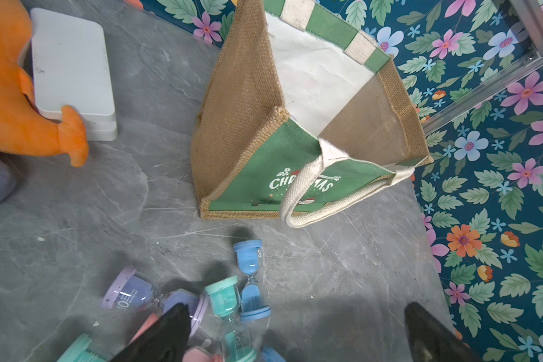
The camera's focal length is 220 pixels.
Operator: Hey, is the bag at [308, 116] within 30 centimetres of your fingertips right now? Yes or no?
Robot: no
